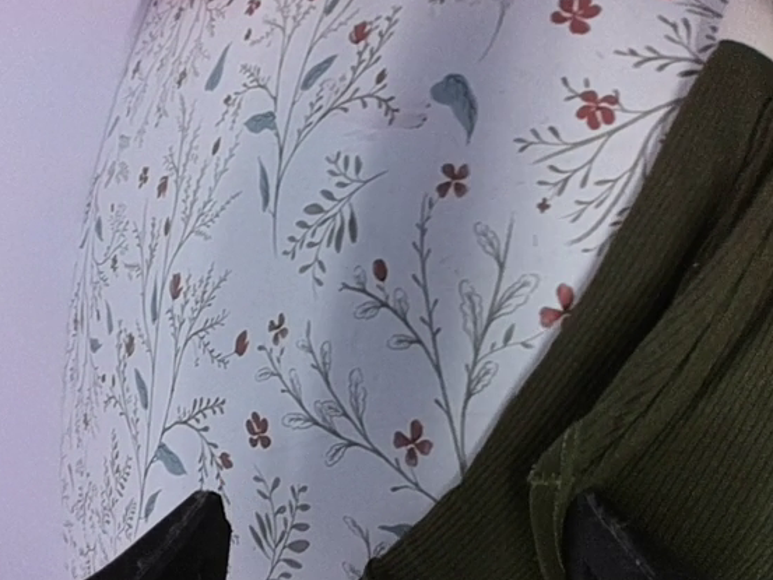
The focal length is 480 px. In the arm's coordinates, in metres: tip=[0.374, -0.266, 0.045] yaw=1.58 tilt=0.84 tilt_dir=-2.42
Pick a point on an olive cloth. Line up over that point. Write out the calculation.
Olive cloth: pixel (706, 371)
Spot straight below the gripper: (475, 483)
Gap right in the image ~ 0.061 m
Gap up in the image ~ 0.030 m
Image right, in the arm's axes = (cos(yaw), sin(yaw)) = (cos(1.58), sin(1.58)) = (-0.009, 1.000)
Image up, in the arm's axes = (-sin(yaw), cos(yaw)) = (-1.000, -0.009)
Move = gap right * image right + gap up * image up = 0.061 * (-0.009, 1.000) + 0.030 * (-1.000, -0.009) = (-0.031, 0.061) m
Goal = tip + move = (0.374, -0.266) + (-0.031, 0.061) = (0.343, -0.205) m
Length of the move = sqrt((-0.031)**2 + 0.061**2) = 0.068 m
Lined up before the move (within 0.02 m)? 0.068 >= 0.02, so no
